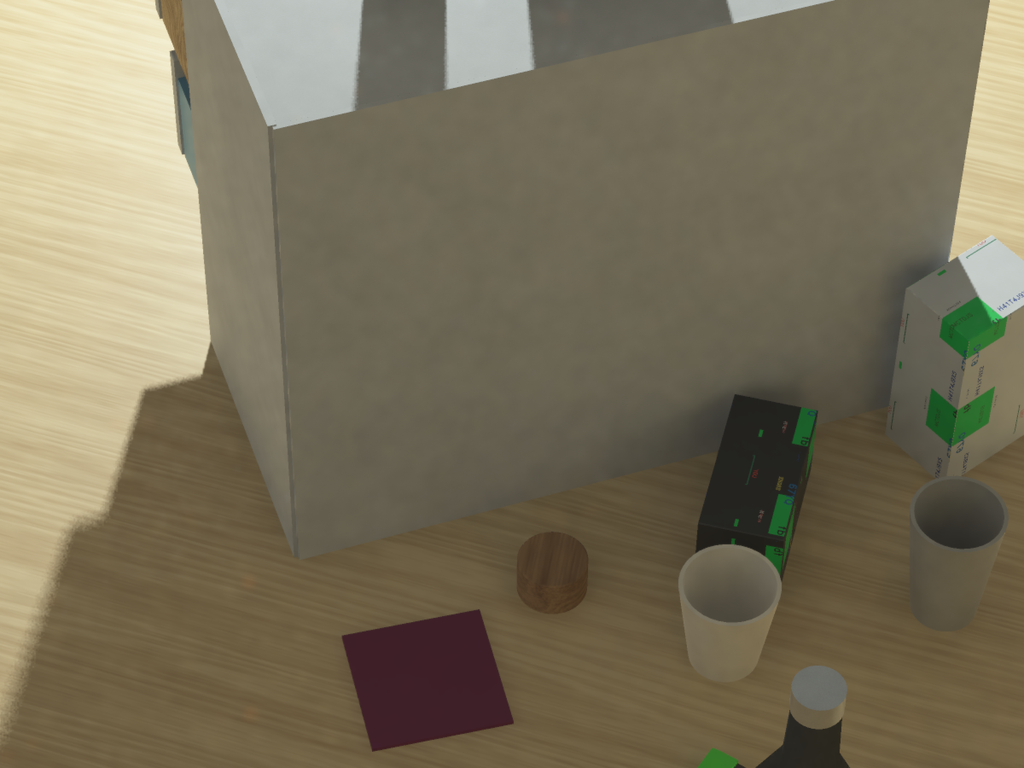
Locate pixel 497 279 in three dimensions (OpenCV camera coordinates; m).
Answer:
(-0.010, -0.072, 2.302)

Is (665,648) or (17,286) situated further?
(17,286)

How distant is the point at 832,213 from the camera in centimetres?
237.0

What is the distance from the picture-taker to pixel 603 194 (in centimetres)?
227.5

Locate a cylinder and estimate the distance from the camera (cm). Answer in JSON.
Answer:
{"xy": [552, 573], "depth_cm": 240.7}

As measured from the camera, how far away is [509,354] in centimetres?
236.4

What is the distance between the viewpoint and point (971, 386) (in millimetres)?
2431

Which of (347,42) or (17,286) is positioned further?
(17,286)

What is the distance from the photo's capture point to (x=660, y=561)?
2457 mm

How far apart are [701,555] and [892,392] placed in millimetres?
236

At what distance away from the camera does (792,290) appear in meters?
2.417

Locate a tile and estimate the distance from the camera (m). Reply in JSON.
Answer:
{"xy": [427, 680], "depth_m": 2.380}

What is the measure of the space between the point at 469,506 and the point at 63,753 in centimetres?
35.4

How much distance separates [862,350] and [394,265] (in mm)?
419

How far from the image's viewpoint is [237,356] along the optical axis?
8.144 feet

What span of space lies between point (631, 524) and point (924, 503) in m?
0.227

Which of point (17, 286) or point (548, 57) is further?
point (17, 286)

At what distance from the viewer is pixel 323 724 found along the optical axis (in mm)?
2358

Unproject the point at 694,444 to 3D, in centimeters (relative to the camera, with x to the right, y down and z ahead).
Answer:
(13.6, 4.5, 251.1)
